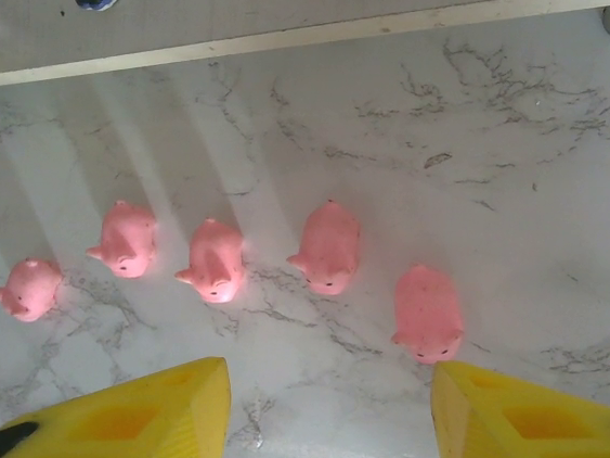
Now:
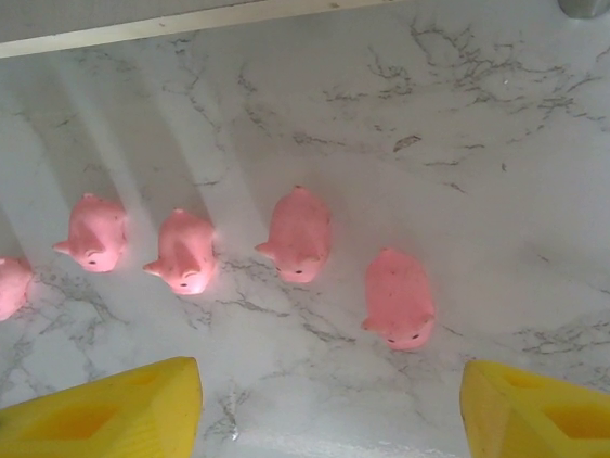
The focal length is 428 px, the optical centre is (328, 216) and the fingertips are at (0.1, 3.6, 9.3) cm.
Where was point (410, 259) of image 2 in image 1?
[440, 275]
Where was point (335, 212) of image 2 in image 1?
[364, 225]
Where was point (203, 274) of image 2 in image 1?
[232, 282]
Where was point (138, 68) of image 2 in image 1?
[171, 79]
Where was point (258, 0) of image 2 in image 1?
[311, 25]
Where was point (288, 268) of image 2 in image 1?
[319, 280]
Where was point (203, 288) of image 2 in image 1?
[231, 296]
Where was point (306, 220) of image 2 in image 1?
[337, 234]
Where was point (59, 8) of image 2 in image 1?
[108, 32]
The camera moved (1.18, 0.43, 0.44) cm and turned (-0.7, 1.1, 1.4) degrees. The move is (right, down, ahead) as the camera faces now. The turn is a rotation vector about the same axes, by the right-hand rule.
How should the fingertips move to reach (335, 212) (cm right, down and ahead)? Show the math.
Same point in image 1: (364, 225)
Lens distortion: small
Without the rotation = (364, 225) rotated by (0.7, -1.1, -1.4) degrees = (356, 219)
Shift in x = 356 - 335 = 21 px
Pixels from centre = 356 - 328 = 28 px
Depth = (focal length · move right - pixels from centre · move ahead) / shift = (428 · 1.18 - 28 · 0.44) / 21 = (505.04 - 12.32) / 21 = 492.72 / 21 = 23.5 cm
Right of the camera = (x - centre x) · depth / focal length = (335 - 328) · 23.5 / 428 = 0.4 cm
Down from the camera = (y - centre y) · depth / focal length = (212 - 216) · 23.5 / 428 = -0.2 cm
From the fingertips = (right, down, depth) - fingertips = (0.4, -0.2, 23.5) - (0.1, 3.6, 9.3) = (0.3, -3.8, 14.2) cm
Between the fingers? no
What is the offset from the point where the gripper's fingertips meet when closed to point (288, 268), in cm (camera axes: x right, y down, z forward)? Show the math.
Same point in image 1: (319, 280)
Lens distortion: small
Without the rotation = (319, 280) rotated by (0.7, -1.1, -1.4) degrees = (312, 275)
Shift in x = 312 - 288 = 24 px
Pixels from centre = 312 - 328 = -16 px
Depth = (focal length · move right - pixels from centre · move ahead) / shift = (428 · 1.18 - (-16) · 0.44) / 24 = (505.04 - (-7.04)) / 24 = 512.08 / 24 = 21.3 cm
Right of the camera = (x - centre x) · depth / focal length = (288 - 328) · 21.3 / 428 = -2.0 cm
Down from the camera = (y - centre y) · depth / focal length = (268 - 216) · 21.3 / 428 = 2.6 cm
From the fingertips = (right, down, depth) - fingertips = (-2.0, 2.6, 21.3) - (0.1, 3.6, 9.3) = (-2.1, -1.0, 12.0) cm
Between the fingers? no
